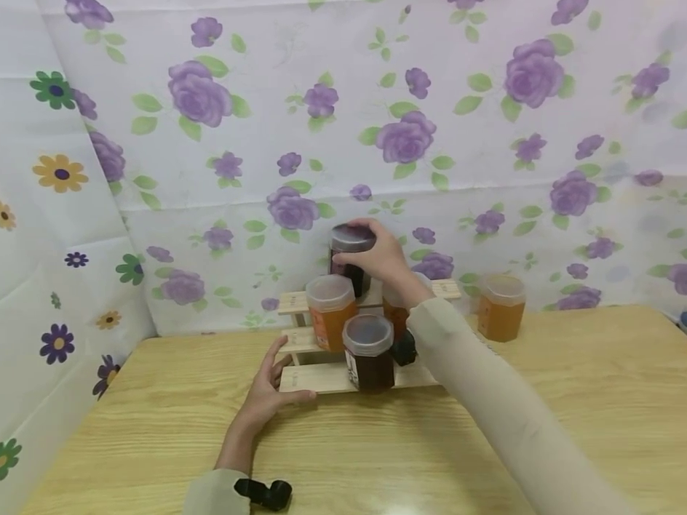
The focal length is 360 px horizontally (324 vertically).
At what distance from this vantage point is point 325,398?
0.55 metres

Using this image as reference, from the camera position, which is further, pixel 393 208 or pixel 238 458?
pixel 393 208

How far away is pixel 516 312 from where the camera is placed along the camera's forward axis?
58.9 cm

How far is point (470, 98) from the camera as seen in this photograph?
500mm

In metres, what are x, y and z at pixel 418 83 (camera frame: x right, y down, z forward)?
(0.104, -0.269, 0.495)

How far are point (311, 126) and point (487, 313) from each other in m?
0.44

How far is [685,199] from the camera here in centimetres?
56.3

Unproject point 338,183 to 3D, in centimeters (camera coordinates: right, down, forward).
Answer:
(-0.8, -12.9, 56.3)

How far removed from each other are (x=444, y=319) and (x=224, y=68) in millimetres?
449

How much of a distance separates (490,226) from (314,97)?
0.36 meters

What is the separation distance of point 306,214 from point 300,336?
22.1 centimetres

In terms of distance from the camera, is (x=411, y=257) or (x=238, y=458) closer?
(x=238, y=458)

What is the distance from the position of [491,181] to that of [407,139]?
15.5 centimetres

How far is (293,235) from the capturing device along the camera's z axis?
0.61 meters

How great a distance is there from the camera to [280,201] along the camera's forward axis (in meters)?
0.58

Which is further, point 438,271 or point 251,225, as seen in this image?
point 438,271

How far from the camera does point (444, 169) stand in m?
0.56

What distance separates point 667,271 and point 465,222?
1.267 ft

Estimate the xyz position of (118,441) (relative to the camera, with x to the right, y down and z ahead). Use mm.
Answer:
(-323, 293, 521)

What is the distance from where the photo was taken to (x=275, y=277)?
664mm

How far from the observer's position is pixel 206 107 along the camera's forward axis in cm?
49.6
